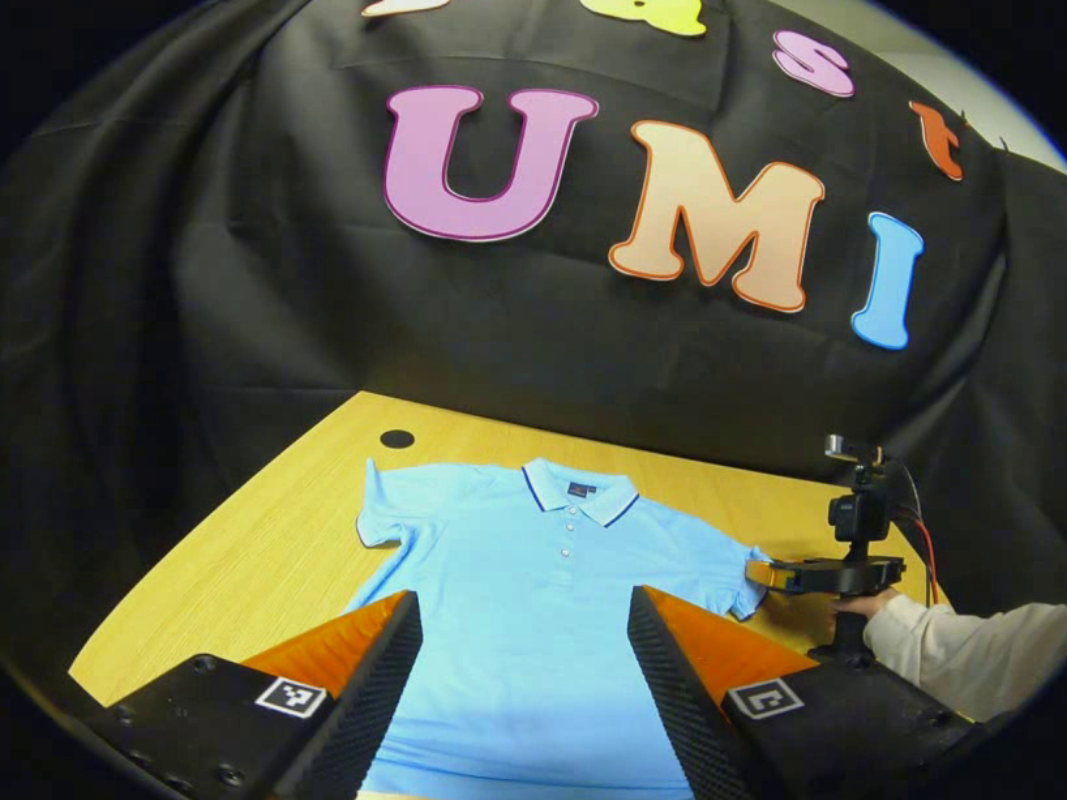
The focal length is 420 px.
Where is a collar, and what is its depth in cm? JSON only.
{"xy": [547, 475], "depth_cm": 56.2}
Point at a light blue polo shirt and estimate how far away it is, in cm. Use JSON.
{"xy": [523, 730], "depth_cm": 24.3}
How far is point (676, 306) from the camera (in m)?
0.561
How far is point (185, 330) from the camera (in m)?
0.581
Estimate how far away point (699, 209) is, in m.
0.484
